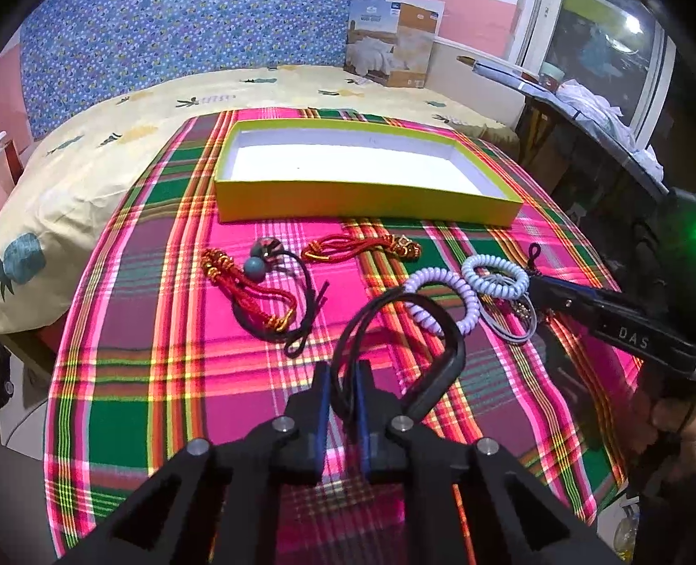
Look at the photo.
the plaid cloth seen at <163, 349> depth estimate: 11.8 cm
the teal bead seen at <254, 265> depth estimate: 15.3 cm
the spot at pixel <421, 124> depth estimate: 45.4 cm
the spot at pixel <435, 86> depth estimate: 124.9 cm
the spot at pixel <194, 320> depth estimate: 13.2 cm
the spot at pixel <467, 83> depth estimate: 110.1 cm
